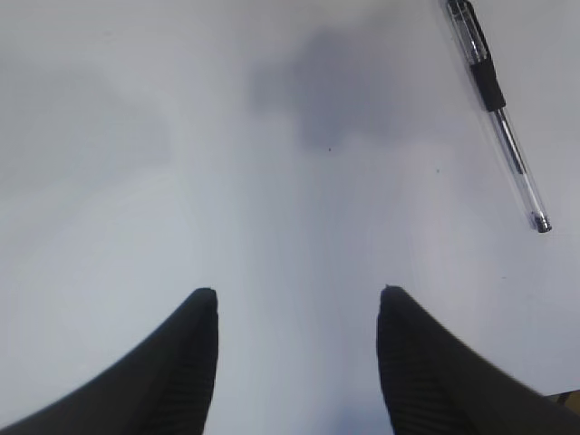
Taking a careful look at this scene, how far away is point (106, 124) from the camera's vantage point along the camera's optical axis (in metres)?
0.241

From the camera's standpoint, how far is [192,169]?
25.0cm

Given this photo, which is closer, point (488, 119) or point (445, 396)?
point (445, 396)

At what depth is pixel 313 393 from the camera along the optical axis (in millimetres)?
275

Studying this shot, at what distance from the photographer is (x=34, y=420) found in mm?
64

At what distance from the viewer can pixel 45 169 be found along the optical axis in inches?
9.43

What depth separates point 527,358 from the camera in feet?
0.961

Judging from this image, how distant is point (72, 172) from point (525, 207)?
0.267 metres

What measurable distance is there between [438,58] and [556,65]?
76mm

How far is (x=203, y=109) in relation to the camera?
0.809 feet

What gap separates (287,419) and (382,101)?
0.654 ft

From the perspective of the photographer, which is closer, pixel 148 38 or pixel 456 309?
pixel 148 38

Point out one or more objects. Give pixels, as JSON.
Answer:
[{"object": "clear black-capped pen", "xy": [498, 109]}]

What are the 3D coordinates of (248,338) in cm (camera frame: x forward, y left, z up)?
(26.6, 2.5, -8.1)

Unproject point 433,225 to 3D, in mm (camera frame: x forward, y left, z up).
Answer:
(273, -88, -14)

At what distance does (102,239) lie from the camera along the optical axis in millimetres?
248

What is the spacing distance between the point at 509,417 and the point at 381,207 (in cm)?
20.6
